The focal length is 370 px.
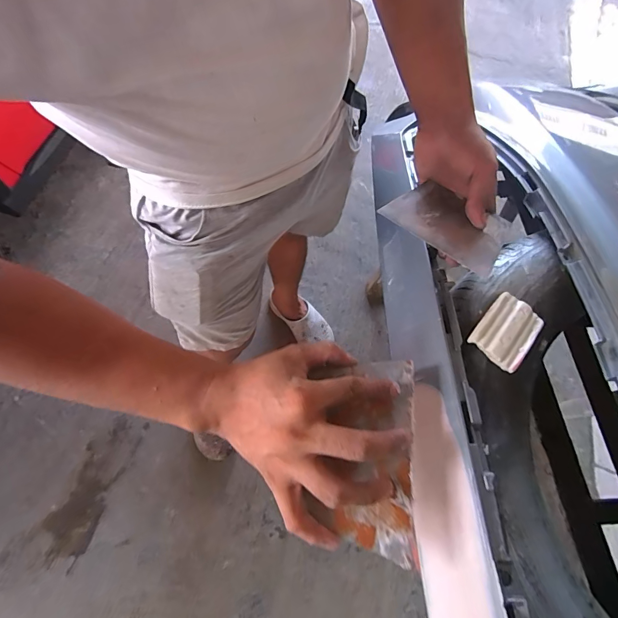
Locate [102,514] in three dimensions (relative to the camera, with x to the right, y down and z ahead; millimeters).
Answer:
(-548, 532, 1084)

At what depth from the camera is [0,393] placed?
1.151 meters

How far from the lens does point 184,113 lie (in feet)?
0.897

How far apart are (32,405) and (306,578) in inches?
35.30

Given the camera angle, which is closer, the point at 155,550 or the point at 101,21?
the point at 101,21

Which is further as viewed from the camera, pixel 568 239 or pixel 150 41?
pixel 568 239

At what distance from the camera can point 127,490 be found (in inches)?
43.59

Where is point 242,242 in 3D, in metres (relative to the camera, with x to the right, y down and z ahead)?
(-0.088, -0.094, 0.489)

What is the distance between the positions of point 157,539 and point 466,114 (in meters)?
1.200

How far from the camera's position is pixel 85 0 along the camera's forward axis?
170mm

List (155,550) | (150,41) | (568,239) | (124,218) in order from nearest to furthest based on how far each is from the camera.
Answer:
(150,41)
(568,239)
(155,550)
(124,218)

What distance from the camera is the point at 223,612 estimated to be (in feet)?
3.349

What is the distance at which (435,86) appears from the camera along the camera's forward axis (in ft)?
1.106

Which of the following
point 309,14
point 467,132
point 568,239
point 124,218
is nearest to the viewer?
point 309,14

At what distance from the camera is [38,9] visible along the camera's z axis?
6.46 inches

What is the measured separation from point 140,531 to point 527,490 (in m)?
1.054

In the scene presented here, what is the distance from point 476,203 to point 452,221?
0.094 feet

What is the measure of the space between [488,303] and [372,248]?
3.321 ft

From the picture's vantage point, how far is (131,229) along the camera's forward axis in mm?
1383

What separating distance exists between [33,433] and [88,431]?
15.1 centimetres

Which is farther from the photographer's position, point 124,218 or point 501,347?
point 124,218

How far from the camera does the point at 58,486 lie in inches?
43.20

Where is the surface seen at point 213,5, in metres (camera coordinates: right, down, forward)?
(-0.059, -0.189, 0.209)
